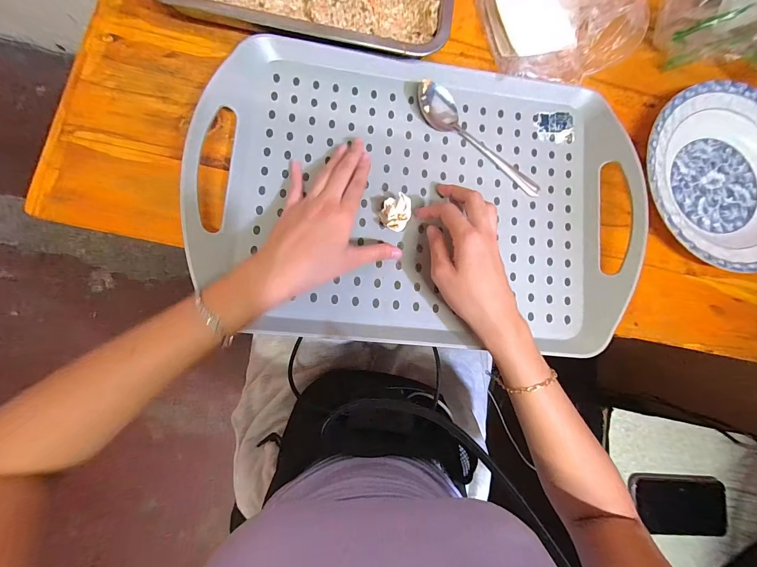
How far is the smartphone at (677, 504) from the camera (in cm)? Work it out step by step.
Edge pixels: (631, 494), (726, 497)
Physical span across the view ~ 14.2 cm
Apparent span = sqrt((726 - 631)**2 + (497 - 494)**2) = 95 px
Focal length ~ 330 px
Distance from the camera = focal length * physical span / apparent span = 330 * 14.2 / 95 = 49.3 cm
